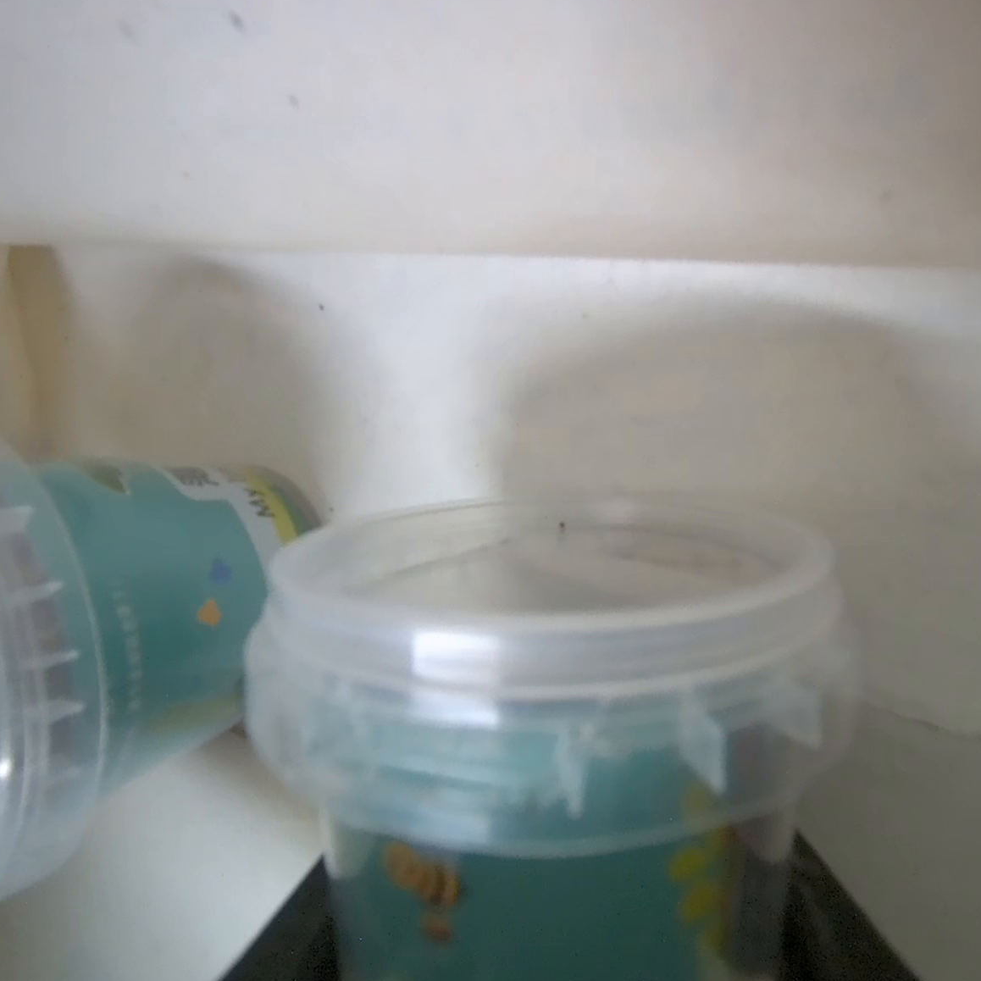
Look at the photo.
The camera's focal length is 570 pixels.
Query: How far is the teal-labelled seed jar at <7, 617> laterally from where the fingertips are, in centimetres?
Result: 8.5 cm left.
Query: remaining TCP advance to the teal-labelled seed jar at <7, 617>, in centimetres?
Result: 0.6 cm.
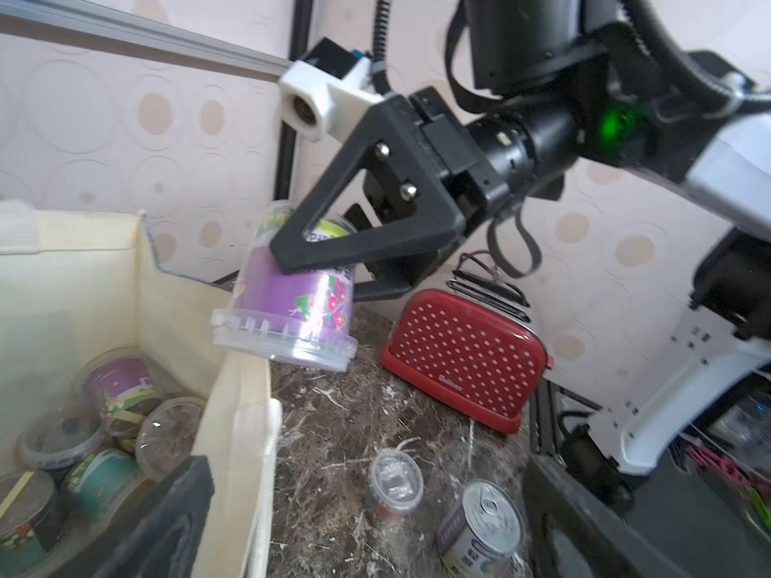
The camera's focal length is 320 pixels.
Query: How far is the purple-labelled seed jar at <285, 320> laterally from where the fingertips are, in centimetres?
Result: 3.3 cm left.
Query: remaining TCP advance to the purple-labelled seed jar at <285, 320>, in centimetres?
Result: 5.2 cm.
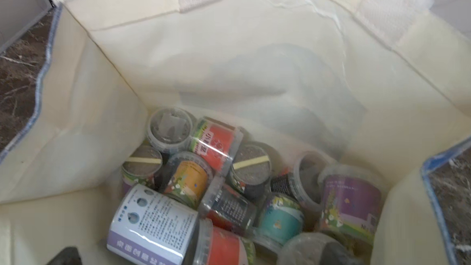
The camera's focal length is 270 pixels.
Query: How far is the canvas bag at <303, 50> laterally from where the fingertips are, in centimetres?
Result: 10.1 cm right.
Query: remaining TCP advance to the canvas bag at <303, 50>, in centimetres?
Result: 20.6 cm.
